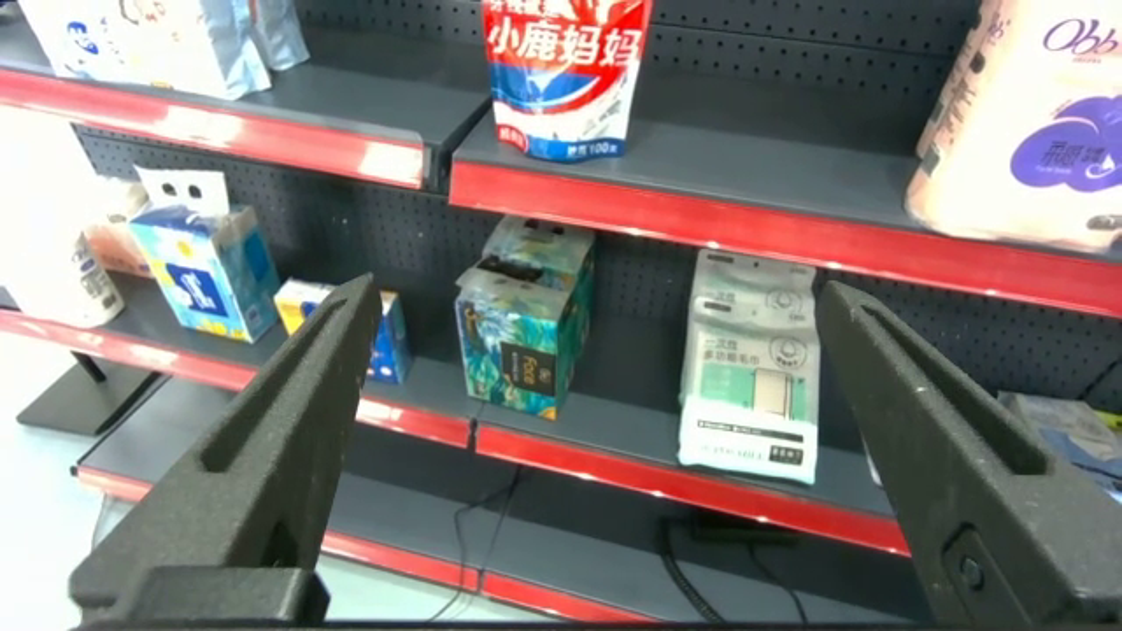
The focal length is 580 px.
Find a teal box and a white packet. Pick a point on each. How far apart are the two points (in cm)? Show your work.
Teal box: at (521, 316), depth ≈ 67.3 cm
White packet: at (751, 367), depth ≈ 76.1 cm
Offset across the image ≈ 30.5 cm
Depth offset = 76.1 − 67.3 = 8.8 cm
Total distance = √(offset across the image² + depth offset²) = √(30.5² + 8.8²) = 31.7 cm
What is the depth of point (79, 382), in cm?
129.0
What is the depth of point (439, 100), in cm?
59.1
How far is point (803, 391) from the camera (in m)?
0.75
